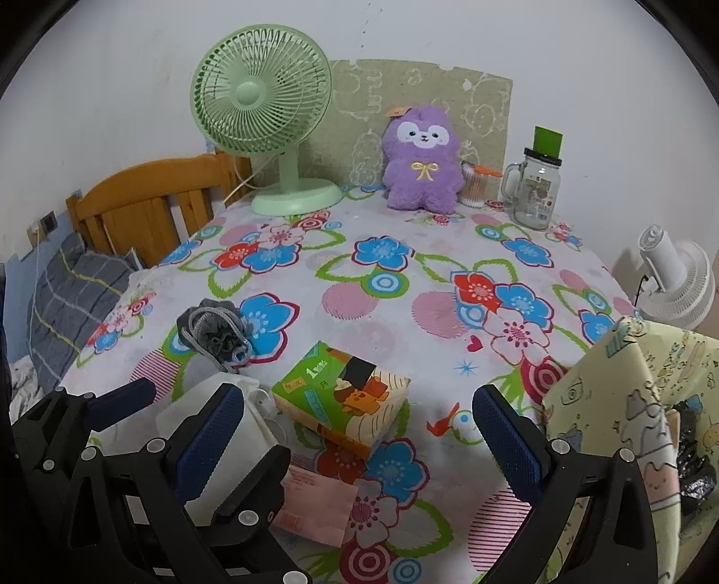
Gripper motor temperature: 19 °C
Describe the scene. A table with a colorful floral cover holds a green fan, a purple plush toy, a glass jar and a small green and orange box. A wooden chair or headboard is on the left, and a white fan and a patterned yellow container are on the right. Dark gripper jaws show at the bottom.
Estimate depth: the point at (210,121). 29.9 centimetres
Please tell me the depth of the point at (490,123) as seen from the camera. 41.9 centimetres
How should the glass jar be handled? Gently, kept upright, by its handle.
What's the distance to the pink packet at (315,503) from the camera position? 11.9 centimetres
How much distance separates the camera from the point at (215,177)? 53.5 centimetres
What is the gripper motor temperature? The gripper motor temperature is 19 °C.
